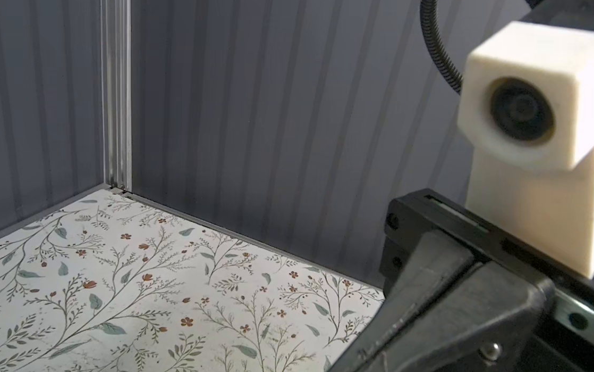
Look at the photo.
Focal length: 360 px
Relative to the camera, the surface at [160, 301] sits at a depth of fifty-one centimetres.
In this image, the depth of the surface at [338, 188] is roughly sixty-seven centimetres.
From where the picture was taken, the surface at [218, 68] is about sixty-seven centimetres away.
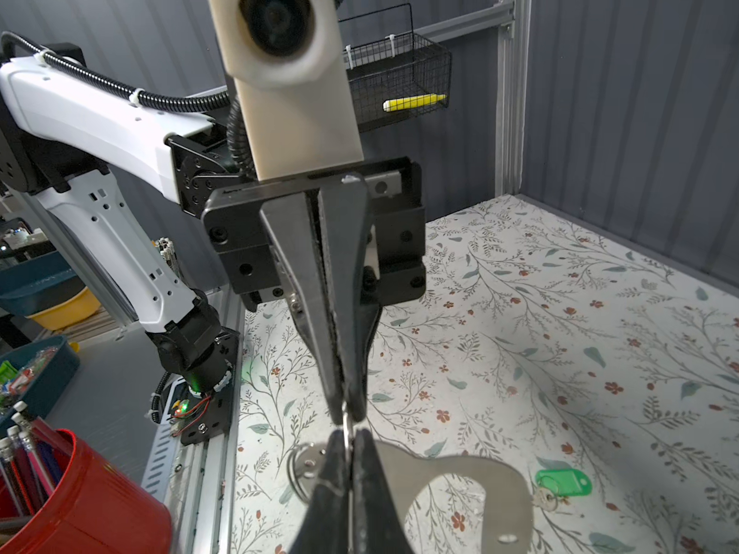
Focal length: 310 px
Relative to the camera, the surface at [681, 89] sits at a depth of forty-seven centimetres.
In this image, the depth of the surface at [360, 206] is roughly twelve centimetres.
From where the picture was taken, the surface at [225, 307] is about seventy centimetres away.
